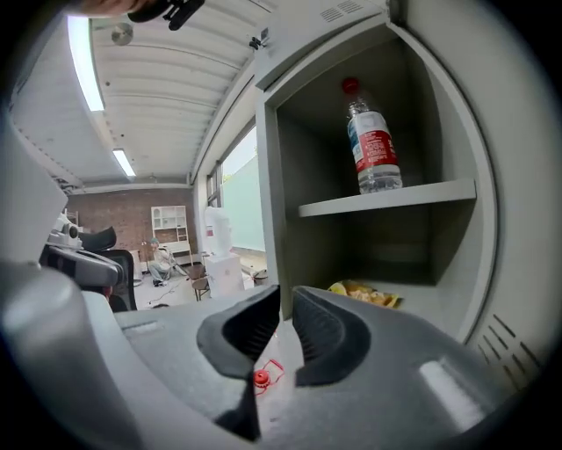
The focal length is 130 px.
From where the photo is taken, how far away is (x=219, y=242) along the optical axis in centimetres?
121.1

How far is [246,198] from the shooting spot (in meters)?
1.948

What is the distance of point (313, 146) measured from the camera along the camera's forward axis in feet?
1.170

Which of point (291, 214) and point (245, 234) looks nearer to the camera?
point (291, 214)

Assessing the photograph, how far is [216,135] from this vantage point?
75.94 inches

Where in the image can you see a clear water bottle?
(371,140)

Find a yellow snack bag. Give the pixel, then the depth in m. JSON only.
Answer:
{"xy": [367, 294], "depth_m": 0.207}

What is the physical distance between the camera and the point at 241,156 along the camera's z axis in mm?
2061

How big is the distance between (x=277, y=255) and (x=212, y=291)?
4.587 ft

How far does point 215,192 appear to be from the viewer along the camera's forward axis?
2.941m

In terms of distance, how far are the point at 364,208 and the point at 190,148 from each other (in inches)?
138.65

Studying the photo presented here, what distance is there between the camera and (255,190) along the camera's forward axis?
5.775 ft

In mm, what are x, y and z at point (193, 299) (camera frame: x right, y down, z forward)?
(-1584, 1393, 1906)

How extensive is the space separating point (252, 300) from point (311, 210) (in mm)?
179

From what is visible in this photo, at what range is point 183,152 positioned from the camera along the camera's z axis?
8.130ft

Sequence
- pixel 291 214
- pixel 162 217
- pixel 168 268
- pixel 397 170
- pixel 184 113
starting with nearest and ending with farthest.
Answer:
pixel 397 170, pixel 291 214, pixel 184 113, pixel 168 268, pixel 162 217

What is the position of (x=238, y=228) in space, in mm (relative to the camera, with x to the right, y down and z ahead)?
(-769, 119, 2246)

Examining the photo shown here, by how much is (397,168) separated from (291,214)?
0.670 ft

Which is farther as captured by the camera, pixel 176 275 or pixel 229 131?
pixel 176 275
